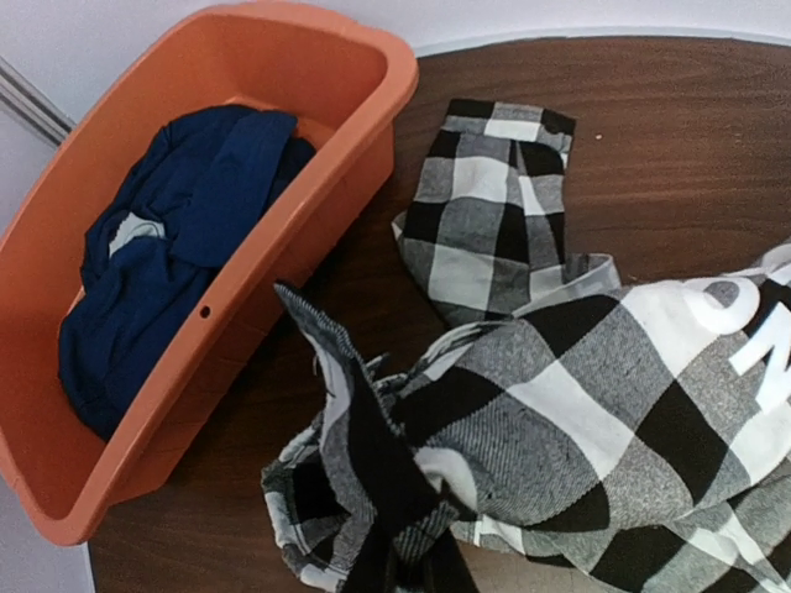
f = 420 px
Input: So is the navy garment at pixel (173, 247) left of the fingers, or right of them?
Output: left
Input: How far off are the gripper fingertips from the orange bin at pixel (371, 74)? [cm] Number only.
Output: 24.6
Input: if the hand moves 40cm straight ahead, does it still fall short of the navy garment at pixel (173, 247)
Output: No
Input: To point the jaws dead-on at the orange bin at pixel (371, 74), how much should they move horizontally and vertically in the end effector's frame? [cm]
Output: 2.5 to the left; 12.5 up
